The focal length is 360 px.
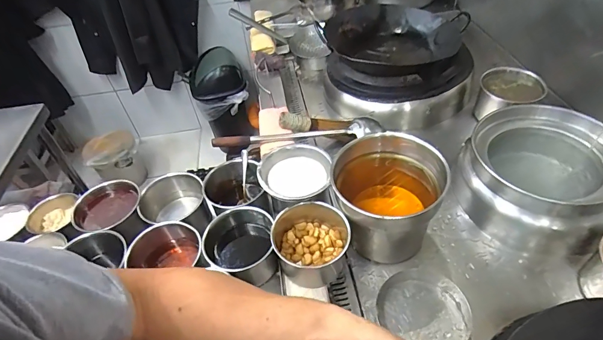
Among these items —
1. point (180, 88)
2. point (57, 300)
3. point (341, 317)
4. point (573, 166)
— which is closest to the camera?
point (57, 300)

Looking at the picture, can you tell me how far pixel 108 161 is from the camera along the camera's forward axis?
183.5 cm

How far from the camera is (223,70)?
73.64 inches

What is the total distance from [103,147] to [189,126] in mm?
492

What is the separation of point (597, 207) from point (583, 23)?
70.3cm

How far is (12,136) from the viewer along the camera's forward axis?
1182mm

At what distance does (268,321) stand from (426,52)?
1.208 m

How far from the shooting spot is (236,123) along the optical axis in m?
1.977

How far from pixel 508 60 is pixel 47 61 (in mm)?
2096

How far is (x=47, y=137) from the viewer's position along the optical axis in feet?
4.111

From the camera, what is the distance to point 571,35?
3.853 feet

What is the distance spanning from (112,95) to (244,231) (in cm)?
157.1

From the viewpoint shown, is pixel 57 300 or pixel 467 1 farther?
pixel 467 1

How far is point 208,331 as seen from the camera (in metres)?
0.356

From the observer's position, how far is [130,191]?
2.992 ft

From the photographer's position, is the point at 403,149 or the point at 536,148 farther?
the point at 536,148

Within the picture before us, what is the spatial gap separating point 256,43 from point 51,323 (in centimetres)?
144.7

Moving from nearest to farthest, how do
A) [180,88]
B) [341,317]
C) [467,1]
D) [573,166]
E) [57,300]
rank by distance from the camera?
[57,300], [341,317], [573,166], [467,1], [180,88]

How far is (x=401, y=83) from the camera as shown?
1143mm

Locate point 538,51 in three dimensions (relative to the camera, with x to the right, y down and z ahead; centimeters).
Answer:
(83.9, -41.8, 127.6)

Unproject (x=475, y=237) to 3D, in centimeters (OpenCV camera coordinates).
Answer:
(41.7, 16.1, 86.5)

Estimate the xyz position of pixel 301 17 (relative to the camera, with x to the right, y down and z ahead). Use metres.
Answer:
(-0.001, -0.722, 1.722)
